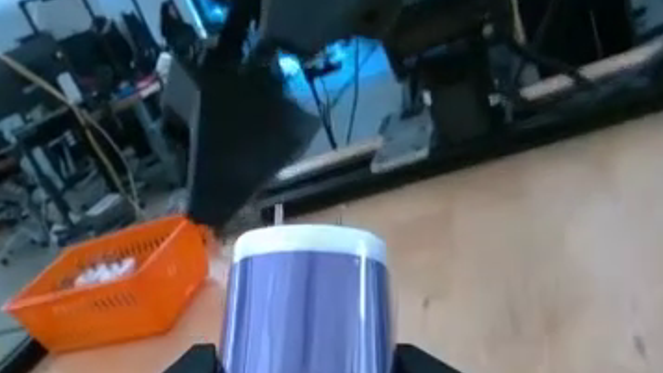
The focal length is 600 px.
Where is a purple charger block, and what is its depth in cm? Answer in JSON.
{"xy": [309, 310], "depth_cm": 9.4}
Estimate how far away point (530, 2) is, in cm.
65.1
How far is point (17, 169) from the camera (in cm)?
451.9
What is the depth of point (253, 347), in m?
0.091
